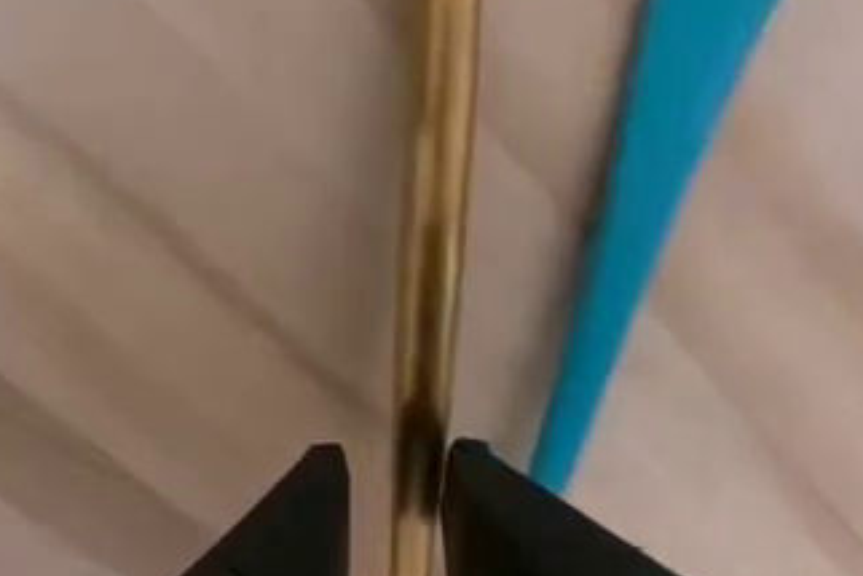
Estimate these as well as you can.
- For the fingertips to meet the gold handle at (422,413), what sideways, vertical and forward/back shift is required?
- Right: 0.3 cm, up: 0.5 cm, forward: 0.8 cm
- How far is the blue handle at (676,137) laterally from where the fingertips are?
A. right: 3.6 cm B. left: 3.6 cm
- A
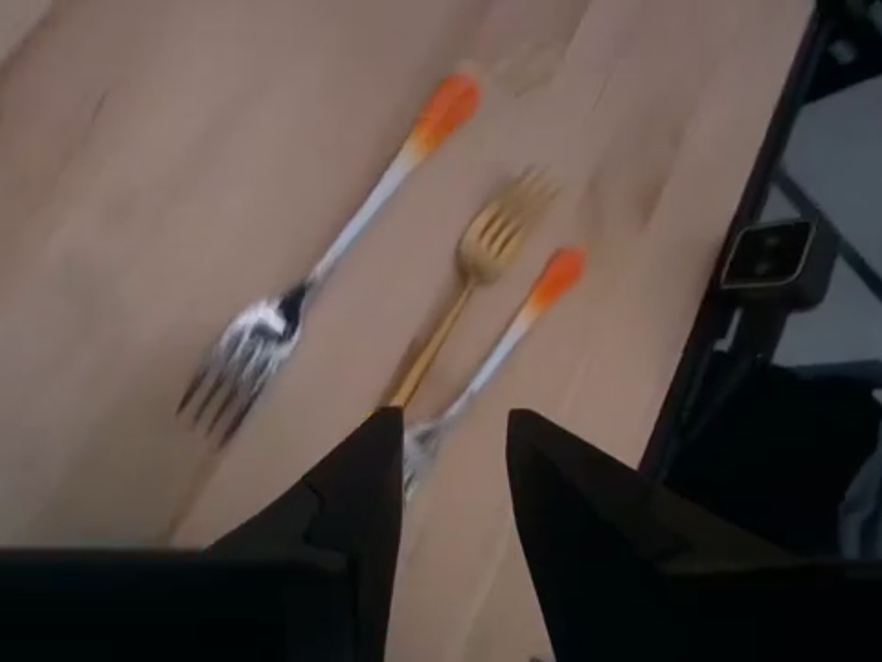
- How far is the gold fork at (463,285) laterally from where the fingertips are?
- Right: 1.6 cm
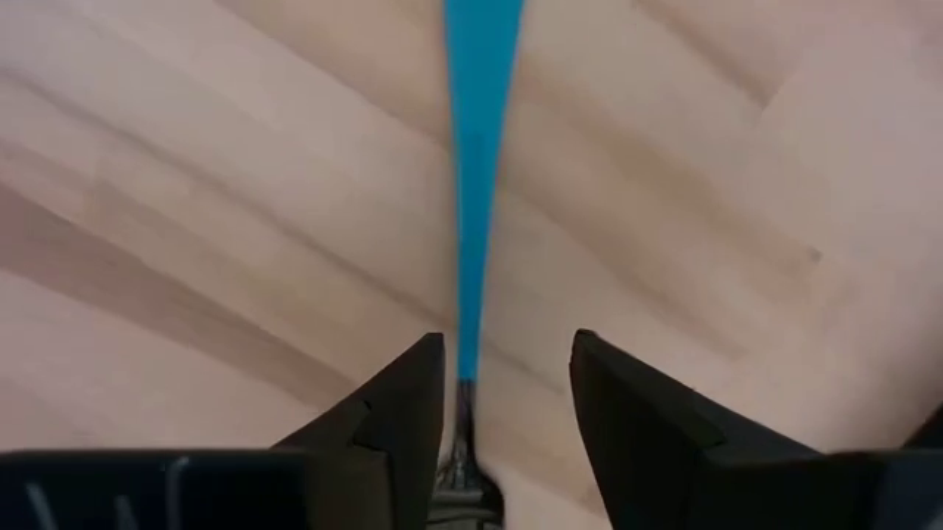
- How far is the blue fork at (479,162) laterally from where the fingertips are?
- Left: 0.8 cm
